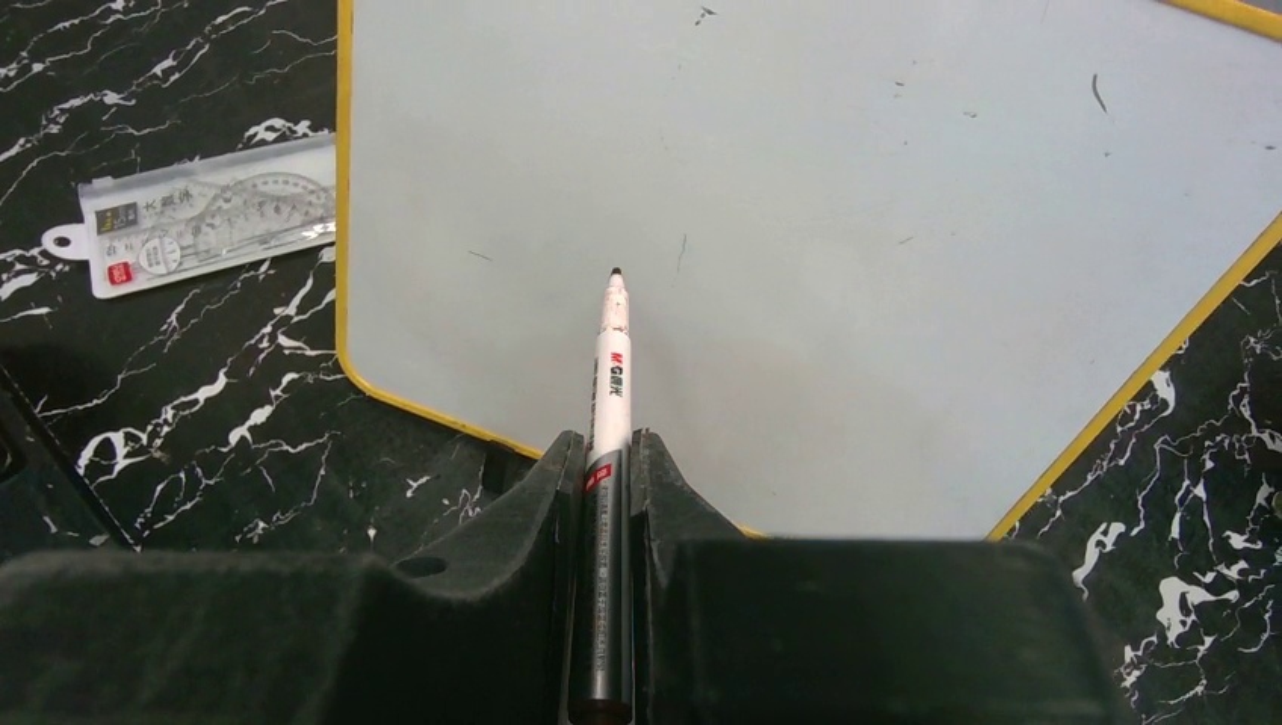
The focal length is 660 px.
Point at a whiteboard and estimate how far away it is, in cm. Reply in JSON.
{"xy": [919, 200], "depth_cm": 24.3}
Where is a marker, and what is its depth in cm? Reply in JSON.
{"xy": [602, 589], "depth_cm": 11.3}
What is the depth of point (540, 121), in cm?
26.1
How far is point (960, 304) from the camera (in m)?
0.260
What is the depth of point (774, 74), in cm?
23.2
